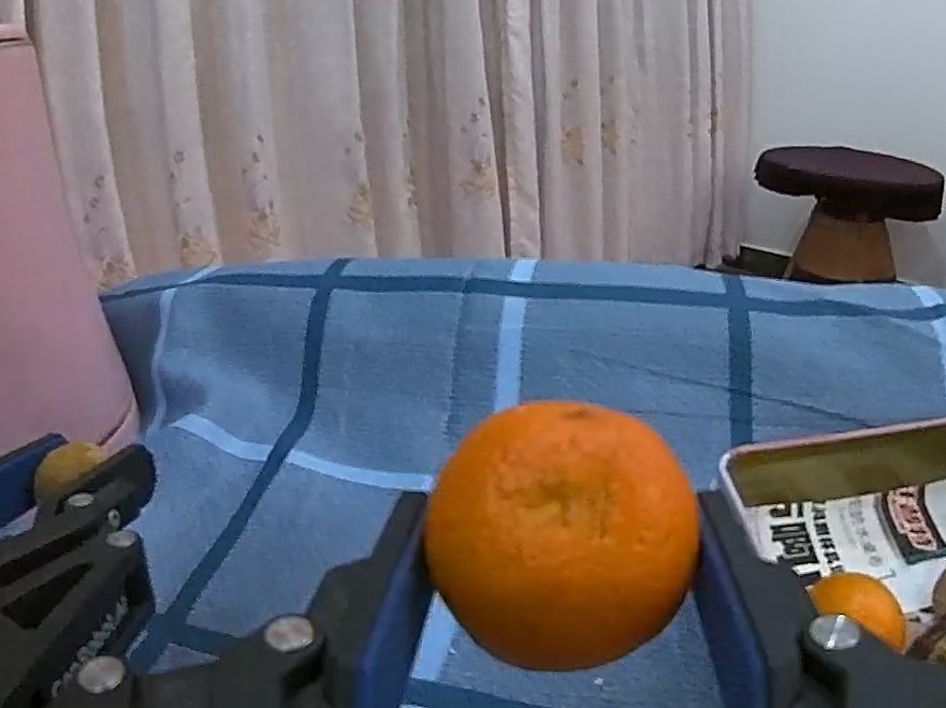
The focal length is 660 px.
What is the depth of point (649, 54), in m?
1.892
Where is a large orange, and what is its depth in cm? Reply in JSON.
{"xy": [562, 517], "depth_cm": 9.4}
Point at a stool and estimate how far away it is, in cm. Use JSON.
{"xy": [859, 192], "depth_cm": 174.4}
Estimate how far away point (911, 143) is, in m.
2.092
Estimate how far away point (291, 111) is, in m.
1.072
